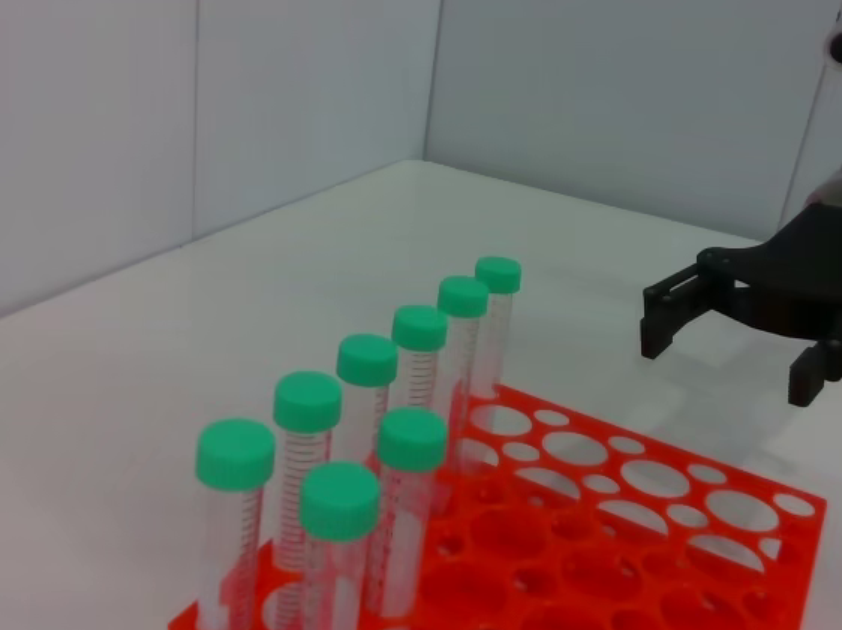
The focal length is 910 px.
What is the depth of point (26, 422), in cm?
44.7
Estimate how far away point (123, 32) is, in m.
0.56
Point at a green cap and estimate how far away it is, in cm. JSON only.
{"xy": [237, 446], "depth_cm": 24.8}
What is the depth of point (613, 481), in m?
0.41
